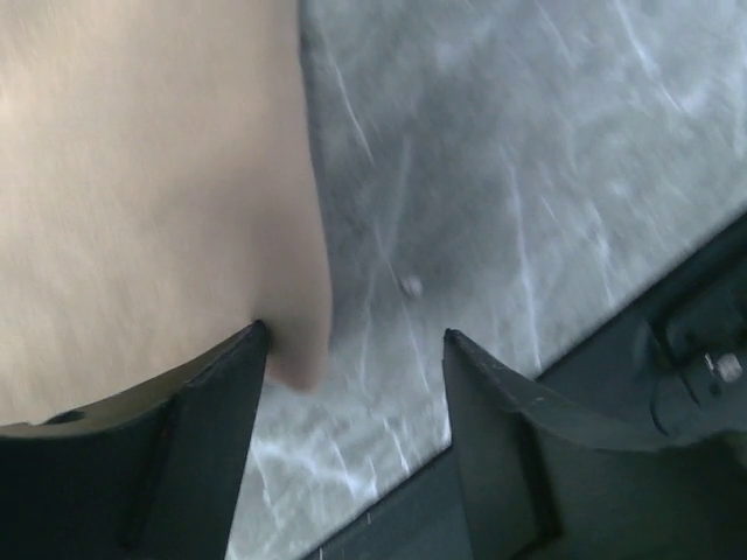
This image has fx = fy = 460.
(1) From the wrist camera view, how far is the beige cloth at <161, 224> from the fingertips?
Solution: 71mm
